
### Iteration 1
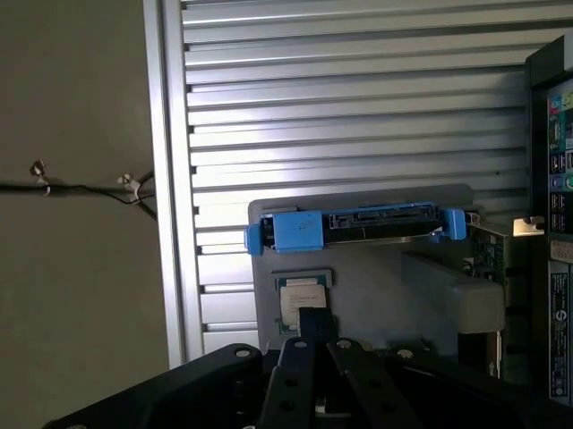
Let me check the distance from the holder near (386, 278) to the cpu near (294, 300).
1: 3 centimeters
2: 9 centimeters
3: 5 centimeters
2

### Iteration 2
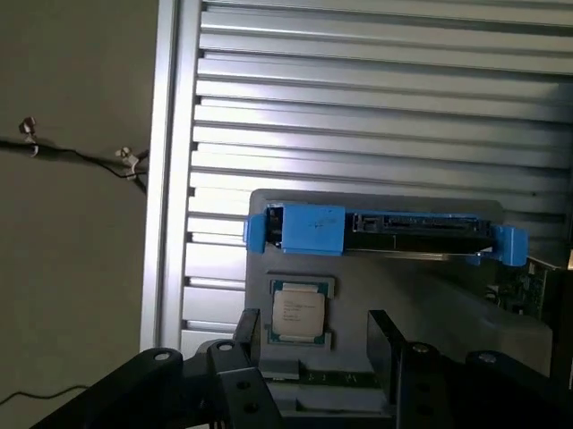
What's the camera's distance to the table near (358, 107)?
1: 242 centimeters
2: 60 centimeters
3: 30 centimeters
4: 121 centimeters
3
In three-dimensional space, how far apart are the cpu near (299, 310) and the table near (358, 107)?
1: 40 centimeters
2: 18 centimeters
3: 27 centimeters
2
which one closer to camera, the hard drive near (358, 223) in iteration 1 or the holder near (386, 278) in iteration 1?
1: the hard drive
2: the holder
1

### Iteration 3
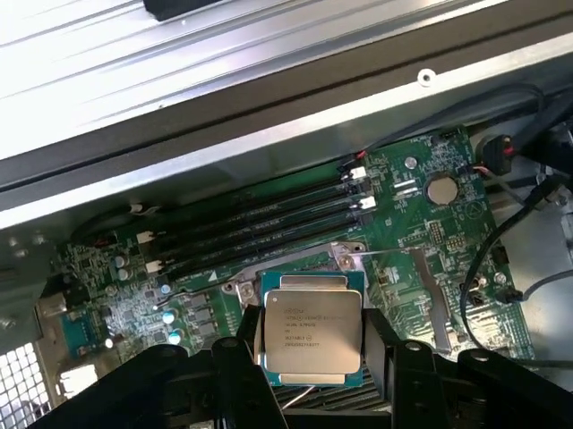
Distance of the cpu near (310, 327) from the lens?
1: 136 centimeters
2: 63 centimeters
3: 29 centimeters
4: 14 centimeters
4
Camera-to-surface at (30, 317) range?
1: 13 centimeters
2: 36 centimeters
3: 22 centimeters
3
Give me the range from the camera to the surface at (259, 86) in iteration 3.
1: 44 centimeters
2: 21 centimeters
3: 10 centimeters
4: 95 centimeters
3
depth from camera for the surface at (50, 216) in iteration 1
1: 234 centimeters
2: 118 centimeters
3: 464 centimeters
2

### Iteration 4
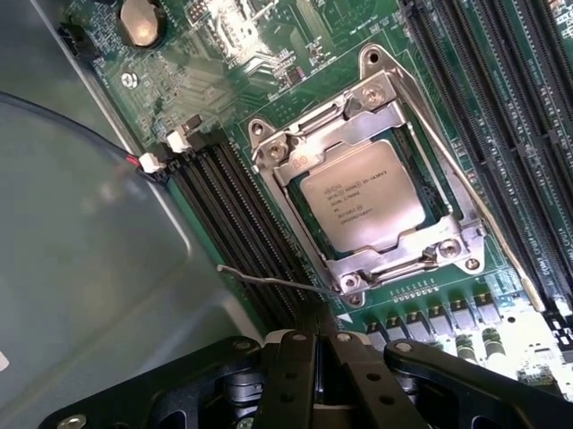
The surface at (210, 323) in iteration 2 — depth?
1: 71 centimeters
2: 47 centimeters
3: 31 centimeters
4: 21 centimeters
3
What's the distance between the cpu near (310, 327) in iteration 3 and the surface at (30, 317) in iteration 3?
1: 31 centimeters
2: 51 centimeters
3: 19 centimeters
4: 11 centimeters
3
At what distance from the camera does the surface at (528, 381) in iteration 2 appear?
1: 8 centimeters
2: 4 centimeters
1
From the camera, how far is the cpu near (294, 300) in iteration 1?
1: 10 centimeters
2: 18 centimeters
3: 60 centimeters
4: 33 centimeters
4
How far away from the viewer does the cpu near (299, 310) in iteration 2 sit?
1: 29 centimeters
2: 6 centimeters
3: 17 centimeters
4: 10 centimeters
1
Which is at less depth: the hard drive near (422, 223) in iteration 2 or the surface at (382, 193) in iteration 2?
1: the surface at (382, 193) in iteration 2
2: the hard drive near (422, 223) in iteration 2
2
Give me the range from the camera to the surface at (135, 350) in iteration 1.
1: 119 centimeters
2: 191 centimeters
1
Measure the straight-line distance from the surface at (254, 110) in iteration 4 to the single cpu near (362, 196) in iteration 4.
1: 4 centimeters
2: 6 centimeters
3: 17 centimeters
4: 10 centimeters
2
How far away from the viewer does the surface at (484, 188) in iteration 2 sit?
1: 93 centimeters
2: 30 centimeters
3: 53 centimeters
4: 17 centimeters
2
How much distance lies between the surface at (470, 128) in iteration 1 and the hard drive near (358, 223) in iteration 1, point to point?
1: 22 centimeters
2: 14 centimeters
1
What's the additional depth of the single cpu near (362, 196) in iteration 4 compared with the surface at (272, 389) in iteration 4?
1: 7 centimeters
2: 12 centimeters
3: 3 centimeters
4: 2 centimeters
1
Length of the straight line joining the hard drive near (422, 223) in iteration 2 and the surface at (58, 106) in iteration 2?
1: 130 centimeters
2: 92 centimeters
1
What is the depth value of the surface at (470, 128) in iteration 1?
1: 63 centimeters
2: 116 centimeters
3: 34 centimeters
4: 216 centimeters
3
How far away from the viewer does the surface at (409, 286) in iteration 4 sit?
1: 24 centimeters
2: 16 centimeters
2
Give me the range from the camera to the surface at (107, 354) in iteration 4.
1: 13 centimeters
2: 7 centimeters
1
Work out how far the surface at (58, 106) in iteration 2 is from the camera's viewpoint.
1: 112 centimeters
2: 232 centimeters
1
